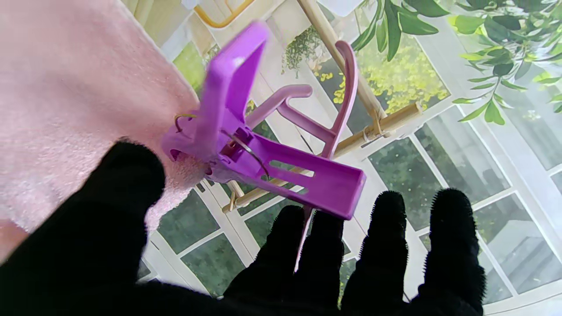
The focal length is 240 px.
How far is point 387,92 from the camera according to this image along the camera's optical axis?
1.360 ft

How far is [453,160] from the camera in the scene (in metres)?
0.403

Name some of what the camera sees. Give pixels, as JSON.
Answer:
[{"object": "purple peg", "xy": [246, 145]}]

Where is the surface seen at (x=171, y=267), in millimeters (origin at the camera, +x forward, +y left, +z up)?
(728, 354, -332)

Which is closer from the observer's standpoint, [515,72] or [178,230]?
[515,72]

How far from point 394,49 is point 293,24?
0.600 ft

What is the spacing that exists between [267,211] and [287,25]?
0.398 meters

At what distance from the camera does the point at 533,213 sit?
0.386 meters

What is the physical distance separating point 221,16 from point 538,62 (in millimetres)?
544

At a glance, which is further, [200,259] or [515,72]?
[200,259]

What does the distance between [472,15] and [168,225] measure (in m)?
0.815

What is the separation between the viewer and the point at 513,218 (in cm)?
39.4

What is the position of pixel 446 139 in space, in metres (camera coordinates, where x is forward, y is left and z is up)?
(0.401, -0.267, 0.033)

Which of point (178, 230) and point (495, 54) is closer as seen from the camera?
point (495, 54)

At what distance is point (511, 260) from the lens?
414 mm

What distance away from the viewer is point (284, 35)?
44.3 cm

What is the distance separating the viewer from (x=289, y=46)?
44.5 cm

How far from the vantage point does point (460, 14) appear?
361 mm
